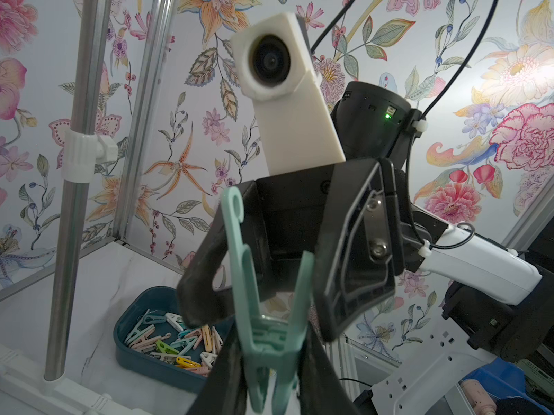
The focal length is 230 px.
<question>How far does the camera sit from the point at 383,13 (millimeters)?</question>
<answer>Depth: 521 mm.</answer>
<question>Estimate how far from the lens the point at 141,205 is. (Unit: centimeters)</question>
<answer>The depth is 75.1 cm.</answer>
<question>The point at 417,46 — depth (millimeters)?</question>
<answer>Approximately 527 mm.</answer>
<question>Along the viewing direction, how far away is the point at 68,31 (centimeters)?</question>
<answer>Looks like 42.4 cm.</answer>
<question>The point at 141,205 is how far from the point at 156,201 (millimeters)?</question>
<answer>I get 58 mm.</answer>
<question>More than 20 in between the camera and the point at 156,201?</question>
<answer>Yes.</answer>
